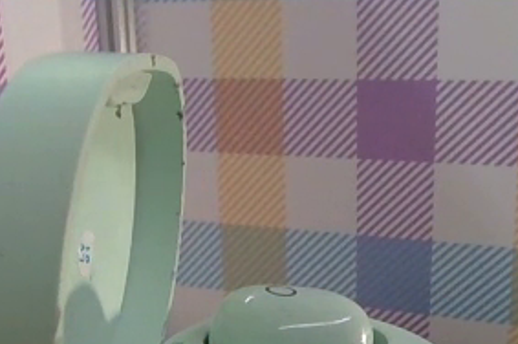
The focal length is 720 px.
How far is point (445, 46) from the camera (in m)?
0.742
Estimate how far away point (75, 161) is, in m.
0.065
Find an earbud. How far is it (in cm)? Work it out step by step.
Pixel: (271, 330)
Edges: (209, 331), (372, 331)
Size in pixels = 372 - 209 = 163 px
Actual size ≈ 2.0 cm
Depth = focal length × actual size / size in pixels = 720 × 2.0 / 163 = 8.8 cm
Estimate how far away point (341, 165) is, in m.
0.814
